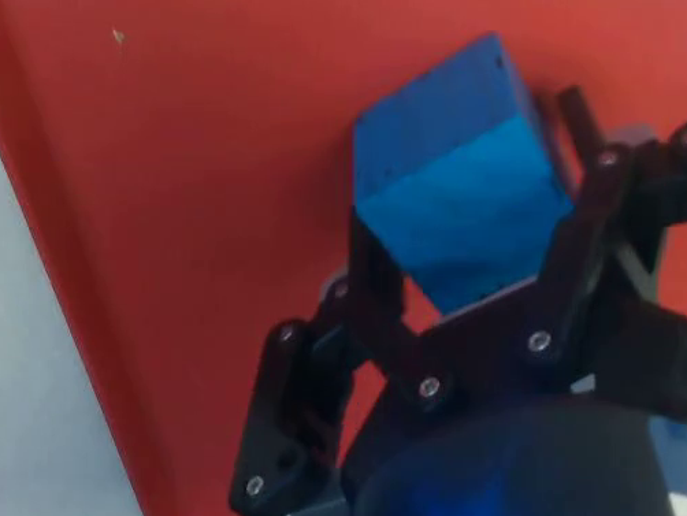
### If you measured from the camera, would the surface at (222, 292) or the surface at (99, 18) be closer?
The surface at (99, 18).

### how far away is the surface at (174, 434) from the surface at (108, 74)
6.6 inches.

### Tell me how far into the scene the surface at (11, 222) sits, measured from the camera.
11.4 inches.

### How far away from the viewer does the surface at (314, 115) sit?
10.2 inches.

### Find the depth of the surface at (108, 74).
9.9 inches.

### Camera-to-surface at (174, 434) range?
14.0 inches.

